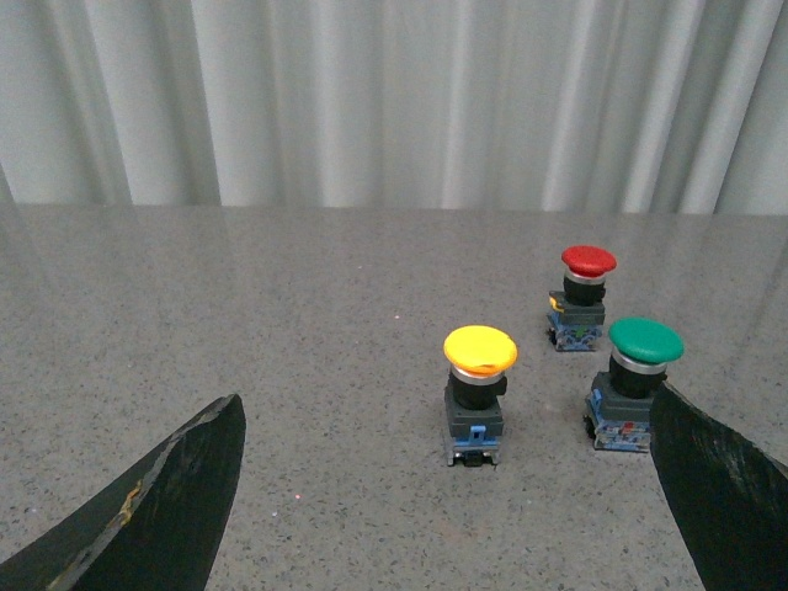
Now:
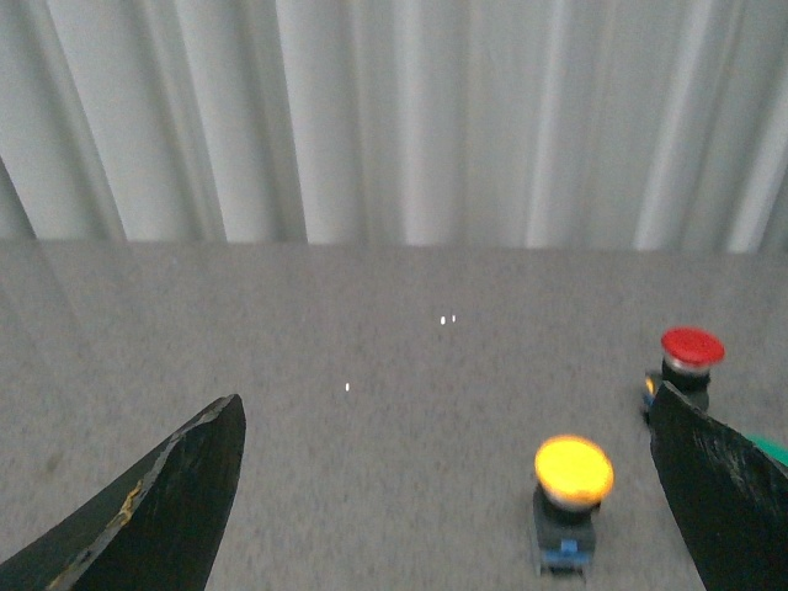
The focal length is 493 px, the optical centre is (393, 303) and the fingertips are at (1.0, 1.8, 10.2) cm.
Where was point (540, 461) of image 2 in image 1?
[448, 344]
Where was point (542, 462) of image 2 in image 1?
[450, 344]
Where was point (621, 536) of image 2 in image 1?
[527, 430]
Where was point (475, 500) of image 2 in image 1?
[390, 410]
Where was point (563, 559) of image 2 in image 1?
[473, 444]
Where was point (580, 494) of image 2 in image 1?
[486, 369]
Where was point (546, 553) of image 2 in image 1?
[456, 440]
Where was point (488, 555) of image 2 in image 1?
[402, 454]
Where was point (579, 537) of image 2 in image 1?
[487, 421]
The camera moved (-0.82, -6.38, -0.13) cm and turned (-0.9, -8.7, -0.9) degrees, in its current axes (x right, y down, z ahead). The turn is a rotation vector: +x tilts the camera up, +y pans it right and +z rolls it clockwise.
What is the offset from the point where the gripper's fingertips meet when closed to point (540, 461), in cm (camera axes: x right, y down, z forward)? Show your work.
Same point in image 1: (448, 344)
Lens distortion: small
Without the rotation = (448, 344) rotated by (0.9, 8.7, 0.9) degrees = (525, 339)
Disparity in y = 339 − 461 = -122 px
Pixels from centre = 339 − 303 = 36 px
Depth = (focal length × move down − pixels from centre × move ahead) ÷ disparity = (493 × (-6.38) − 36 × (-0.13)) ÷ (-122) = (-3145.34 − (-4.68)) ÷ (-122) = -3140.66 ÷ (-122) = 25.7 cm
Right of the camera = (x − centre x) × depth ÷ focal length = (540 − 393) × 25.7 ÷ 493 = 7.7 cm
Down from the camera = (y − centre y) × depth ÷ focal length = (461 − 303) × 25.7 ÷ 493 = 8.2 cm
From the fingertips = (right, down, depth) − fingertips = (7.7, 8.2, 25.7) − (1.0, 1.8, 10.2) = (6.7, 6.4, 15.5) cm
Would the fingertips close on that exact spot? no
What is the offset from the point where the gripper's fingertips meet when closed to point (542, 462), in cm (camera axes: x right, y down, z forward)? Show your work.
Same point in image 1: (450, 344)
Lens distortion: small
Without the rotation = (450, 344) rotated by (0.9, 8.7, 0.9) degrees = (527, 339)
Disparity in y = 339 − 462 = -123 px
Pixels from centre = 339 − 303 = 36 px
Depth = (focal length × move down − pixels from centre × move ahead) ÷ disparity = (493 × (-6.38) − 36 × (-0.13)) ÷ (-123) = (-3145.34 − (-4.68)) ÷ (-123) = -3140.66 ÷ (-123) = 25.5 cm
Right of the camera = (x − centre x) × depth ÷ focal length = (542 − 393) × 25.5 ÷ 493 = 7.7 cm
Down from the camera = (y − centre y) × depth ÷ focal length = (462 − 303) × 25.5 ÷ 493 = 8.2 cm
From the fingertips = (right, down, depth) − fingertips = (7.7, 8.2, 25.5) − (1.0, 1.8, 10.2) = (6.7, 6.4, 15.3) cm
Would the fingertips close on that exact spot? no
